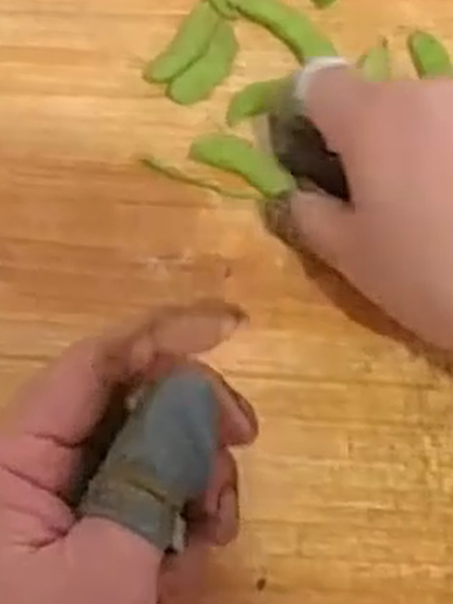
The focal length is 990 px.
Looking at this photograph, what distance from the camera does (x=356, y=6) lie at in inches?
15.72

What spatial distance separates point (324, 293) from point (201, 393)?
0.327ft

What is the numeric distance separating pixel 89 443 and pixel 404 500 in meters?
0.112

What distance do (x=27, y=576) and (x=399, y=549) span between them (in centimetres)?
12.6

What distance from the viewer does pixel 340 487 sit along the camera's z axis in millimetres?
323

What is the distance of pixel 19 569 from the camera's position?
0.788ft

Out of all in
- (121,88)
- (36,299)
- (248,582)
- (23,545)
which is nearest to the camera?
(23,545)

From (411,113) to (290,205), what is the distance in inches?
2.53

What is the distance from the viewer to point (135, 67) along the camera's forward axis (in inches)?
15.10

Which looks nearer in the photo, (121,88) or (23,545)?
(23,545)

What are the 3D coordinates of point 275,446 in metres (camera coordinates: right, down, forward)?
(0.015, 0.046, 0.326)

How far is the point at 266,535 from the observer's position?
316 mm

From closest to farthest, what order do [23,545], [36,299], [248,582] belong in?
[23,545]
[248,582]
[36,299]

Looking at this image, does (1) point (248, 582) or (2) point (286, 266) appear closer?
(1) point (248, 582)

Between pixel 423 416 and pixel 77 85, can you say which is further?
pixel 77 85

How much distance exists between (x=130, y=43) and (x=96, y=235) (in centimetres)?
8.8

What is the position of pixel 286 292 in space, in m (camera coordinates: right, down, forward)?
(0.021, -0.004, 0.349)

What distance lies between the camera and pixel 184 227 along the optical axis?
1.174 feet

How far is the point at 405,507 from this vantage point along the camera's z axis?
0.321 meters

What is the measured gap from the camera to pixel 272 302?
34.8 centimetres

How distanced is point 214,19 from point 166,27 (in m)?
0.020

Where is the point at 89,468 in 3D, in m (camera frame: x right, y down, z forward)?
(-0.036, 0.043, 0.261)

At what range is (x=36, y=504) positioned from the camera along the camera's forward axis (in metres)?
0.250
